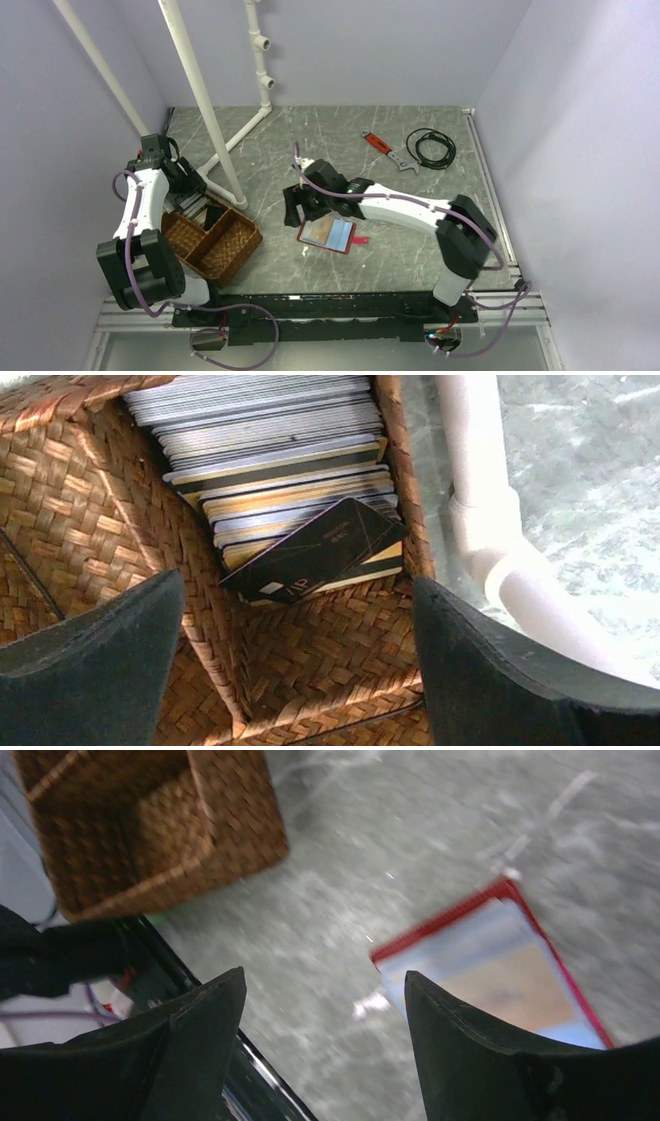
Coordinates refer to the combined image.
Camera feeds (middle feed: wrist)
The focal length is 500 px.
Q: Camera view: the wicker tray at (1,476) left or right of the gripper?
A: Left.
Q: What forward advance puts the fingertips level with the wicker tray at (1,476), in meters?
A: 0.08 m.
